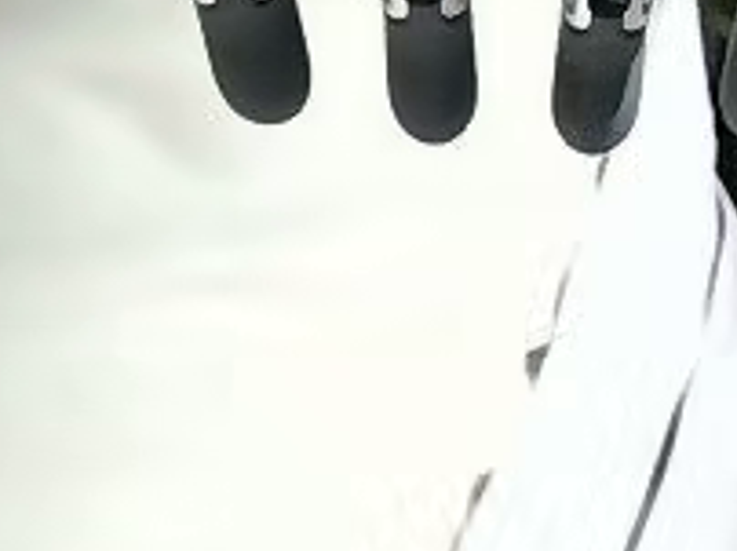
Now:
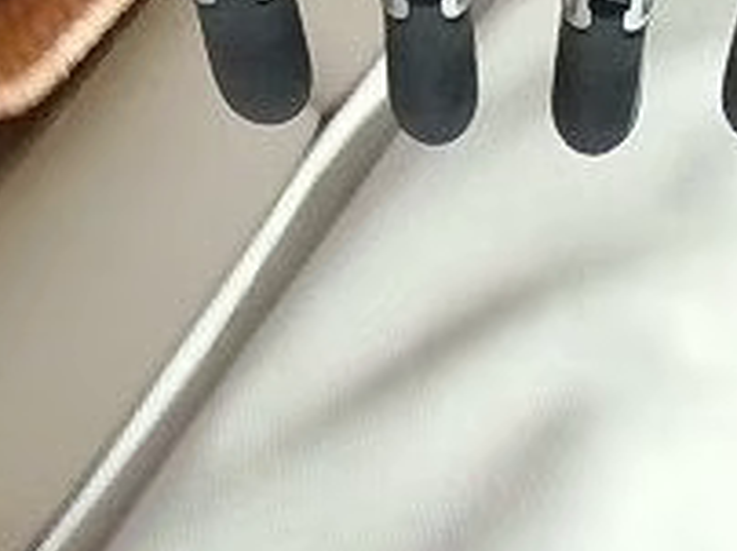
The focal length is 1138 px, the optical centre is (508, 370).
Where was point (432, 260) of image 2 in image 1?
out of view
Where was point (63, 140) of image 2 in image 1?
out of view
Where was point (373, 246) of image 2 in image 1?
out of view
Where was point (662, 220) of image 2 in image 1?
out of view
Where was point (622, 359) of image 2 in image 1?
out of view
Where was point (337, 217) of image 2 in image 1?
out of view
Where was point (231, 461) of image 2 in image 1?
out of view
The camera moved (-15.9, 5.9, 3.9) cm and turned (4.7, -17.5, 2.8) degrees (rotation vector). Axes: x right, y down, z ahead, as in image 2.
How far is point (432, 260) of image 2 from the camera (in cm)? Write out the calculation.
Match in image 1: out of view, so can't triangulate
Depth ≈ 39.9 cm
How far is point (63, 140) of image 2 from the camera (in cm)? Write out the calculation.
Match in image 1: out of view, so can't triangulate
Depth ≈ 39.6 cm
